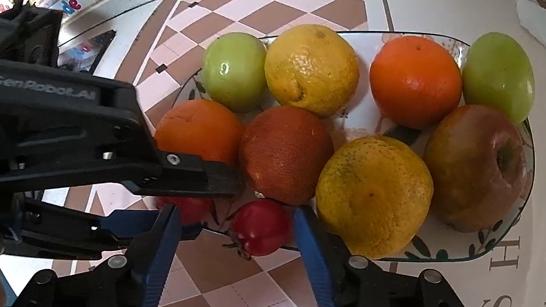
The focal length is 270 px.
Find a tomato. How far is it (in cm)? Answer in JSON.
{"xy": [260, 227], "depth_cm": 12.4}
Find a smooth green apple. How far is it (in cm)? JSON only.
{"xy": [234, 80], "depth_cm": 17.4}
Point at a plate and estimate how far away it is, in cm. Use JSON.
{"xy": [436, 243], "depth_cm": 10.5}
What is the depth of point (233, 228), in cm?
12.8
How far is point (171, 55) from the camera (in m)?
0.303
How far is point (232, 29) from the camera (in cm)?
27.6
